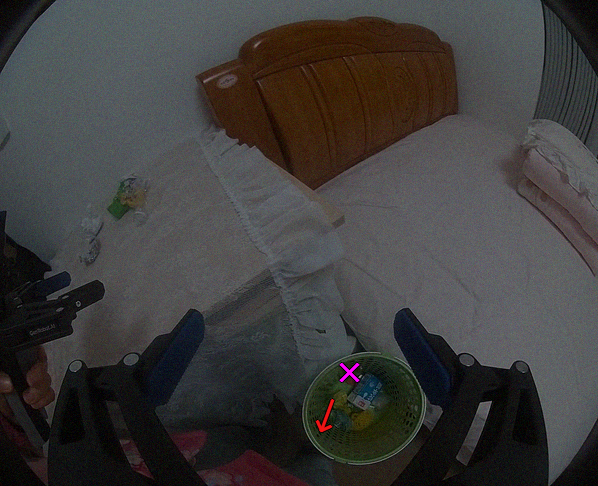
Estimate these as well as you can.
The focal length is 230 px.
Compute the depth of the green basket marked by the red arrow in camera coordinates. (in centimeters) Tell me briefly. Depth: 42 centimetres.
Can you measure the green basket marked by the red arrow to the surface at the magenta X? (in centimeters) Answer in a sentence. My estimate is 21 centimetres.
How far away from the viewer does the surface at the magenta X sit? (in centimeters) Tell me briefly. Approximately 59 centimetres.
